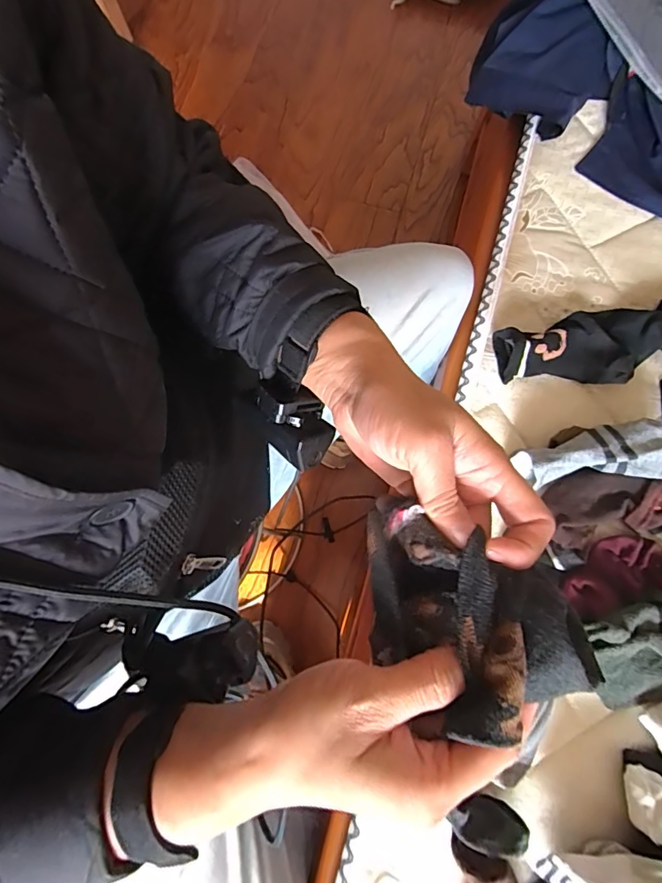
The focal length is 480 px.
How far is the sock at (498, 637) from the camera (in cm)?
21.6
